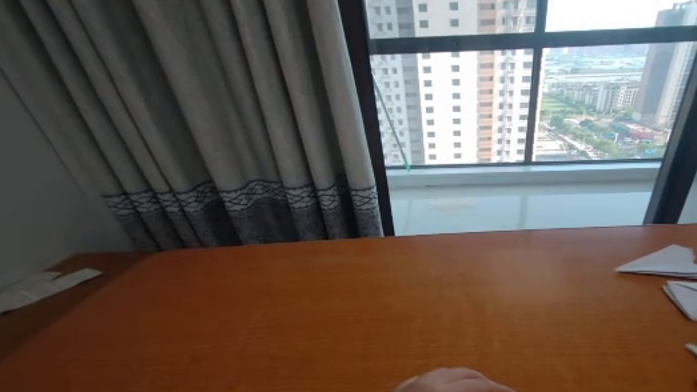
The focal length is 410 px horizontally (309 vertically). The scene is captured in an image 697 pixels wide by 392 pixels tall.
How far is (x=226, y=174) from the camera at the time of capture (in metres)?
1.16

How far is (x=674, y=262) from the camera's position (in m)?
0.48

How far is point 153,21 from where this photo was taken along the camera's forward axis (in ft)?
3.12

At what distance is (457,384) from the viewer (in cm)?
30.3

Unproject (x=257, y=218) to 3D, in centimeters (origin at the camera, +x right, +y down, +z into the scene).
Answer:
(-24.7, 9.2, 125.8)

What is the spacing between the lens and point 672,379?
1.041 feet

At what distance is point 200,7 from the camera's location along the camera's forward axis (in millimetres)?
982

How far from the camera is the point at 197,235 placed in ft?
4.17

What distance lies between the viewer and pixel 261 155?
1151 millimetres

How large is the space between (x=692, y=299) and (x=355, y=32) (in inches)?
38.55

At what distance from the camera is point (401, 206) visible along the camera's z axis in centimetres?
308.9

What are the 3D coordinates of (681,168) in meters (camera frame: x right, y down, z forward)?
(1.022, -0.118, 1.107)

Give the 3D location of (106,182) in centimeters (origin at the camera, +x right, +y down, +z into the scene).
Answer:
(-61.9, -3.7, 126.1)
